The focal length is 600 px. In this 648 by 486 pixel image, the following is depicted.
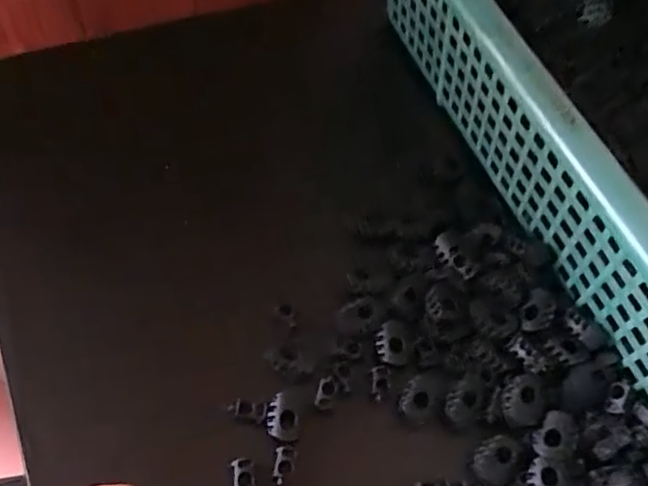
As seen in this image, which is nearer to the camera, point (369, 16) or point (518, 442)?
point (518, 442)

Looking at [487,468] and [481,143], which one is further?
[481,143]

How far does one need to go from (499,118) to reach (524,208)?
45mm

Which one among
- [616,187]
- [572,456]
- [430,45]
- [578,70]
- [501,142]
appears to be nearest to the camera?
[616,187]

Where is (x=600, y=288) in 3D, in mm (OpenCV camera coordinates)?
(117, 20, 260)

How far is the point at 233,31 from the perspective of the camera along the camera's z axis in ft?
1.27

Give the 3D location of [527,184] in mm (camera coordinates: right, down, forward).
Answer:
(95, -27, 288)

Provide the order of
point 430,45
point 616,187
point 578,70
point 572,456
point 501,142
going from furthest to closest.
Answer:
point 578,70
point 430,45
point 501,142
point 572,456
point 616,187

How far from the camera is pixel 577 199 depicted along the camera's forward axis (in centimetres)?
25.2

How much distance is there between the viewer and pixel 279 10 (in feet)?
1.29

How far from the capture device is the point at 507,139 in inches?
11.31

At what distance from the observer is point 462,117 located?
0.33m

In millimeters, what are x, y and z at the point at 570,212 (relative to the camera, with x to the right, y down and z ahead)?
(105, -12, 262)

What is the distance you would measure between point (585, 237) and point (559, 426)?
0.263 feet

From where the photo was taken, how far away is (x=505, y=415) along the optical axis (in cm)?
25.5

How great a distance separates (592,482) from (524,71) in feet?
0.54

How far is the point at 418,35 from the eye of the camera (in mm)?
338

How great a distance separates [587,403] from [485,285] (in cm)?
6.5

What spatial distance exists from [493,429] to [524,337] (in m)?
0.04

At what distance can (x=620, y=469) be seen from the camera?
0.24m

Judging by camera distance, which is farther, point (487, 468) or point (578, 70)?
point (578, 70)

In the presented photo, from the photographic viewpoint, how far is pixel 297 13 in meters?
0.40

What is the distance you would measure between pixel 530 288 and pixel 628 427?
2.75 inches
